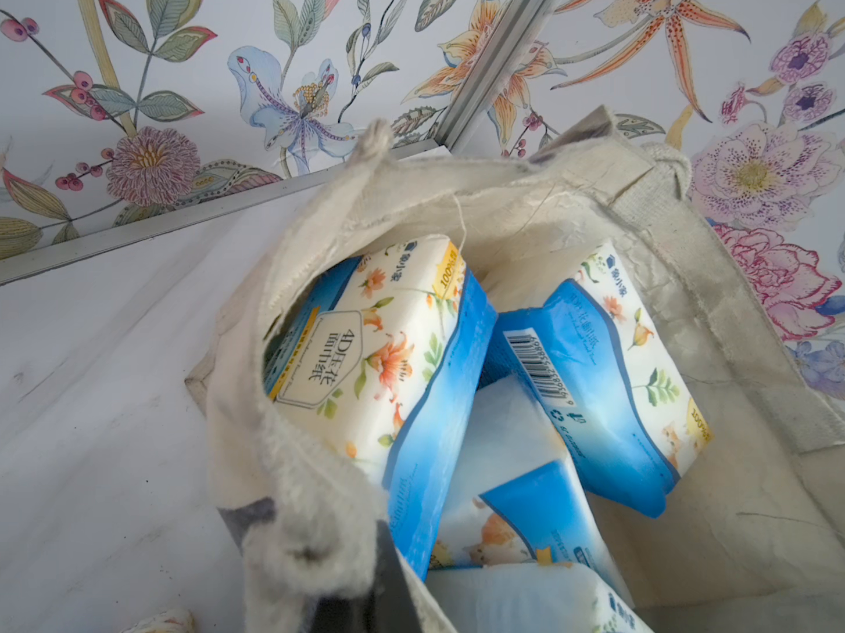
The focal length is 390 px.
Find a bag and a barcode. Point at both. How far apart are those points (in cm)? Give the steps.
Bag: at (788, 520), depth ≈ 20.6 cm
Barcode: at (525, 343), depth ≈ 19.0 cm
Offset in the image plane ≈ 17.1 cm
Depth offset = 20.6 − 19.0 = 1.6 cm
Total distance = √(offset in the image plane² + depth offset²) = √(17.1² + 1.6²) = 17.2 cm
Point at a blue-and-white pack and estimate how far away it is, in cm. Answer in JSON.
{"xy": [575, 338], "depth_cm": 18.8}
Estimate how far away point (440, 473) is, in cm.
13.1
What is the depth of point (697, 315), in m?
0.228
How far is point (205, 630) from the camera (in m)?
0.275
